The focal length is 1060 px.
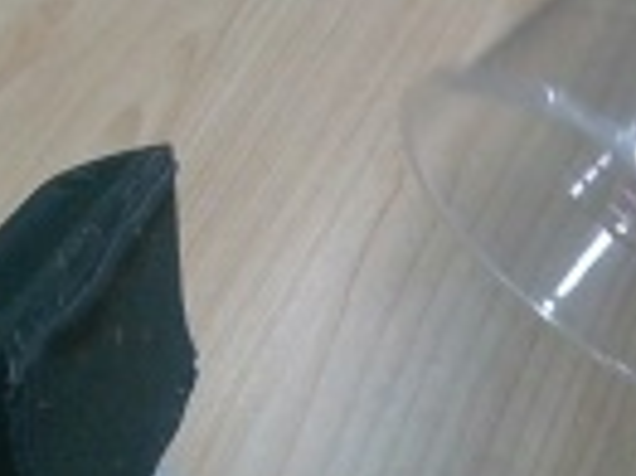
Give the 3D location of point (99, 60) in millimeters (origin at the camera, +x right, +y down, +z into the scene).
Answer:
(-73, -60, 363)

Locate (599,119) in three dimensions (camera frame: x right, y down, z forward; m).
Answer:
(0.036, -0.015, 0.131)

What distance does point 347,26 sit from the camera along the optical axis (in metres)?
0.350

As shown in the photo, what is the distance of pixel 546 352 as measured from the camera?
25.3 cm

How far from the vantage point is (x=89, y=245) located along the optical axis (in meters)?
0.086

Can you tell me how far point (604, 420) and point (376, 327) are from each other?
6.2 centimetres

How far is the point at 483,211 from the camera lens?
17.6 centimetres

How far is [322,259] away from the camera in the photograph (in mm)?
287

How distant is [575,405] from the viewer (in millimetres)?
242

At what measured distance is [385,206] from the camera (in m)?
0.294

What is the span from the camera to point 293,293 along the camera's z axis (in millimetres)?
281

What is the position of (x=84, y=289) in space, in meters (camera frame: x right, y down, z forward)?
(-0.017, 0.004, 0.082)

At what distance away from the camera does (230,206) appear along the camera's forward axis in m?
0.306
